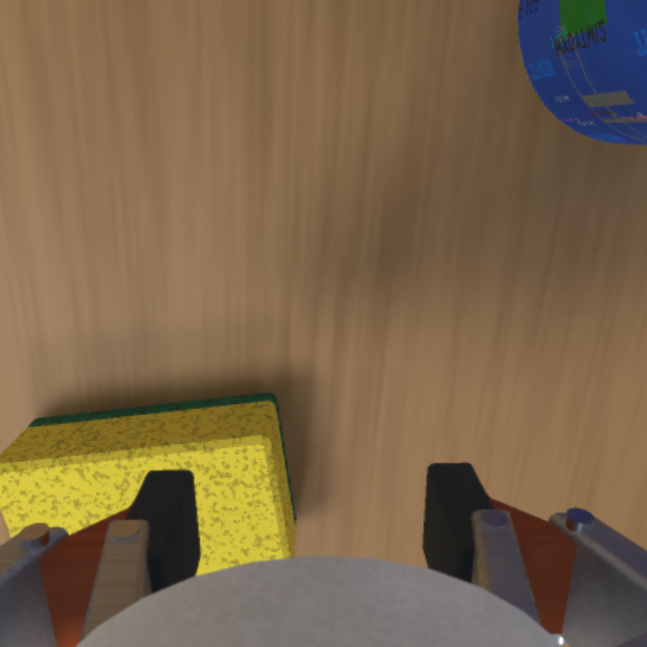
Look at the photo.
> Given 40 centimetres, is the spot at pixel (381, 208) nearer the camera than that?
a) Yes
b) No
a) Yes
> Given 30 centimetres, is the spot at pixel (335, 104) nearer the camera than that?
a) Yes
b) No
a) Yes
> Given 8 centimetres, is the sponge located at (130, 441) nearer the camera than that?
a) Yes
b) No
b) No
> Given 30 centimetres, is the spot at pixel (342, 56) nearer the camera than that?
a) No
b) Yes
b) Yes
